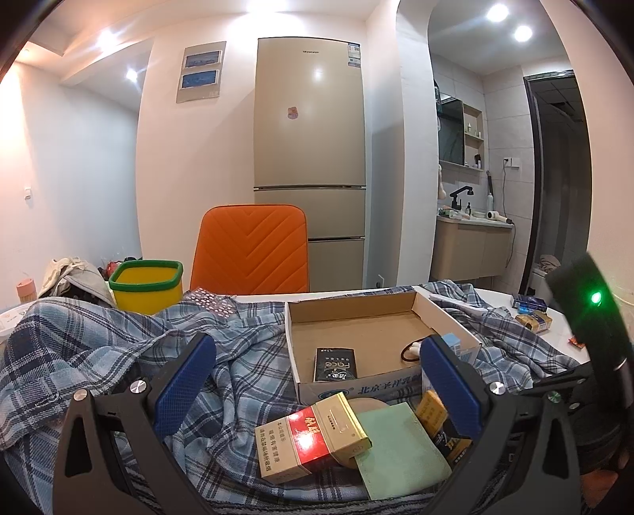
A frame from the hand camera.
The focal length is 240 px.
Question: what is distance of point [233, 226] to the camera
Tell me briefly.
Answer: 68.2 cm or so.

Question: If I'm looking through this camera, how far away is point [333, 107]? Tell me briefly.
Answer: Close to 96.0 cm.

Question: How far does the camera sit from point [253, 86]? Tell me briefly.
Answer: Close to 126.7 cm.

